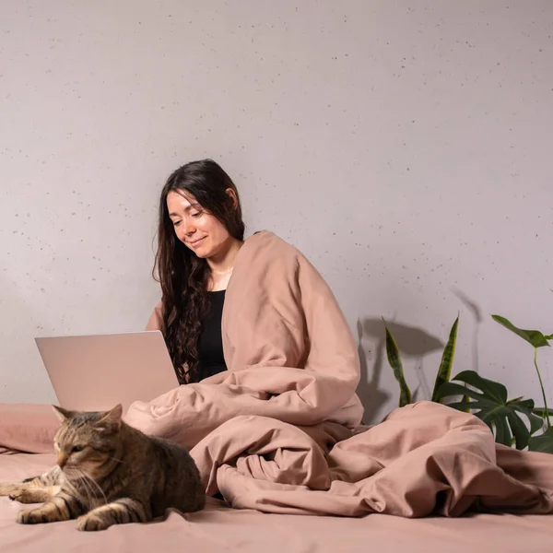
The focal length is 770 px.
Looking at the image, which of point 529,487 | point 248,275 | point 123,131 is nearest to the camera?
point 529,487

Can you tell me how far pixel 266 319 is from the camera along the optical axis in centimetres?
227

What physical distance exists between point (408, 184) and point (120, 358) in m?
1.75

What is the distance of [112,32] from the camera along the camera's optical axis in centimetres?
312

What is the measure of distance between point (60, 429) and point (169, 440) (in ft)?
1.13

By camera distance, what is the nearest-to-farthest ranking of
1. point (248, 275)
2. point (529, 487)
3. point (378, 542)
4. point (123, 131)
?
point (378, 542) → point (529, 487) → point (248, 275) → point (123, 131)

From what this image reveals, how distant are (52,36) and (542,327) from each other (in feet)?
7.70

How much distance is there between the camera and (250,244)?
2.47 m

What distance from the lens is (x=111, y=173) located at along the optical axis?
3113 millimetres

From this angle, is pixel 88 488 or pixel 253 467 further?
pixel 253 467

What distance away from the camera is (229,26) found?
10.3ft

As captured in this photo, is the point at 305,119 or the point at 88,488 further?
the point at 305,119

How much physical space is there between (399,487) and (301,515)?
20 cm

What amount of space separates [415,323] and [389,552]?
6.69ft

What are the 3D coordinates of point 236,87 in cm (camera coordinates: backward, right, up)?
(-315, -16, 78)

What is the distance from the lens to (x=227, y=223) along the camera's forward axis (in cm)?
260

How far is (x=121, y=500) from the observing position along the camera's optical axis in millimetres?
1384

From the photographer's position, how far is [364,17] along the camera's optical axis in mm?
3199

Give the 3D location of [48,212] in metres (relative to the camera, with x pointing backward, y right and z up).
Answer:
(-3.09, -0.92, 0.26)

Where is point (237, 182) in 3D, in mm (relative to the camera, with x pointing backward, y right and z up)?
(-3172, -162, 391)

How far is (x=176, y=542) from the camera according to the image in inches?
48.5

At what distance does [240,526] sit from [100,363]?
62 centimetres

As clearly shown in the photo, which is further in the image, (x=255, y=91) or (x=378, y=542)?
(x=255, y=91)
